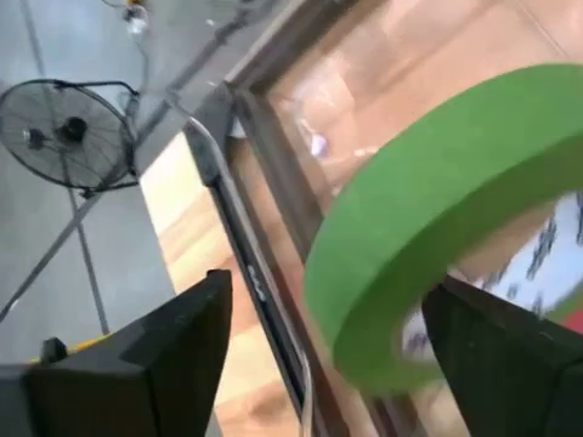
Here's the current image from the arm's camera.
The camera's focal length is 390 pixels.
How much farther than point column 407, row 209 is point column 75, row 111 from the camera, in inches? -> Just about 67.3in.
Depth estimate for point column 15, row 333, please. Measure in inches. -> Point column 15, row 333 sits about 120.8in away.
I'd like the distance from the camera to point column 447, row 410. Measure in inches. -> Maybe 8.8in.
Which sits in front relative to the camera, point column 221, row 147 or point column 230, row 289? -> Point column 230, row 289, it seems.
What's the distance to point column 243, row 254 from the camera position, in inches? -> Depth: 12.1in.
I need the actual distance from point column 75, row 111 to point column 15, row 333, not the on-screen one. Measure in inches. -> Estimated: 88.0in.
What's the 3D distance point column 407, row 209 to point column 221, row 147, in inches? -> roughly 10.2in
